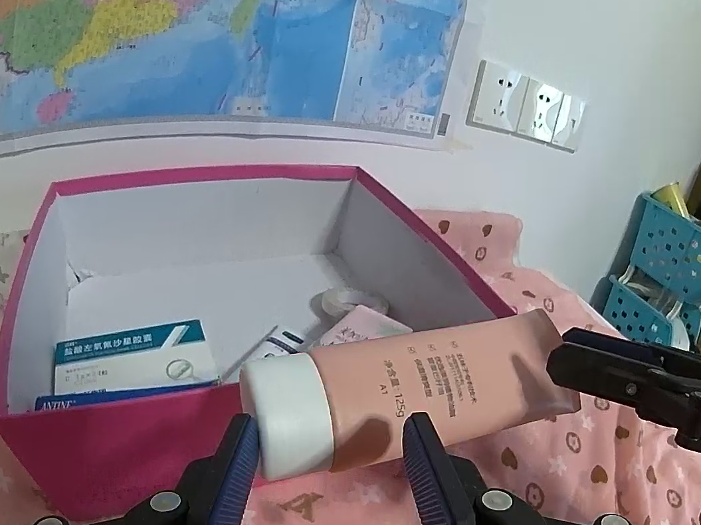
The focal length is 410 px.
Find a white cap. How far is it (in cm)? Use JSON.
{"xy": [281, 389], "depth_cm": 12.6}
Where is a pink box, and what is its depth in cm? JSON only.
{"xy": [240, 249], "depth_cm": 39.8}
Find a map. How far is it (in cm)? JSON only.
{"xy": [118, 21], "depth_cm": 24.3}
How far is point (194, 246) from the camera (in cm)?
37.2
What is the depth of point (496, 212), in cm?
53.9
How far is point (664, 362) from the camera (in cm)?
17.0
